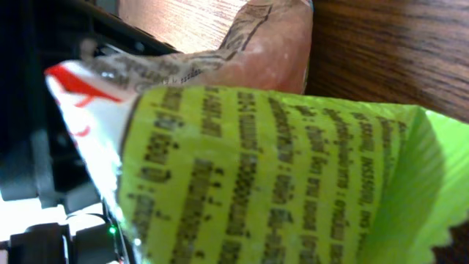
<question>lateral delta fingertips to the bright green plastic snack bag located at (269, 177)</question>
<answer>It comes to 7 millimeters to the right.</answer>
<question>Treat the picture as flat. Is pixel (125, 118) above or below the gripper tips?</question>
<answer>In the picture, pixel (125, 118) is above the gripper tips.</answer>
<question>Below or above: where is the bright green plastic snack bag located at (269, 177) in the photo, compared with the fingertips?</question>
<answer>The bright green plastic snack bag located at (269, 177) appears above the fingertips in the photo.</answer>
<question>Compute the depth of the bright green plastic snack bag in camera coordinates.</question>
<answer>Somewhere near 43 millimeters.</answer>
